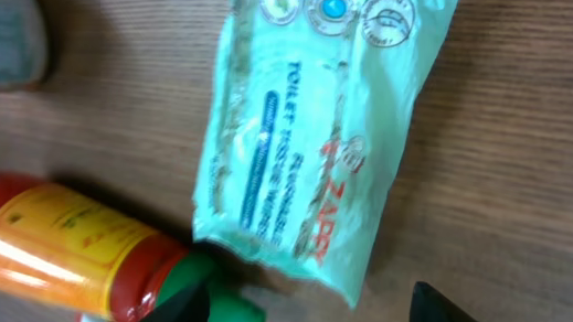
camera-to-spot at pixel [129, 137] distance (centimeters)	19.3
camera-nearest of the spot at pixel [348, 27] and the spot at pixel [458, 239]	spot at pixel [348, 27]
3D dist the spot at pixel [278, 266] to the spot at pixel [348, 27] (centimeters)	8.5
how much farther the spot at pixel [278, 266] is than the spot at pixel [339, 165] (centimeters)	2.1
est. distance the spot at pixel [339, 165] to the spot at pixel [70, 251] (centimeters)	13.1
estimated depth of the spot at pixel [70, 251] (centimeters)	16.4
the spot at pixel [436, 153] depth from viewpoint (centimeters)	12.3
